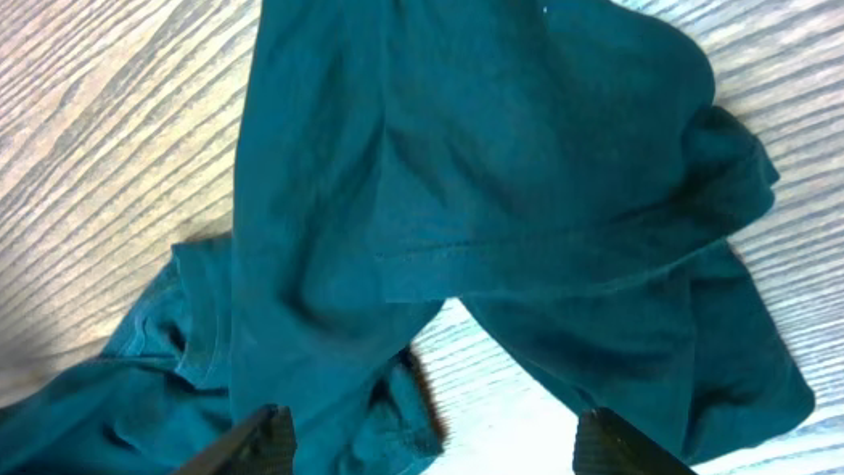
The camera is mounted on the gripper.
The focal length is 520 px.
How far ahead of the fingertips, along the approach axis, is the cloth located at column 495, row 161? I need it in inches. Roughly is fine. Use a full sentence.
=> Depth-wise, along the approach, the cloth located at column 495, row 161 lies in front of the fingers by 6 inches.
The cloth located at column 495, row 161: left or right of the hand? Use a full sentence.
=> From the hand's current position, the cloth located at column 495, row 161 is to the right.
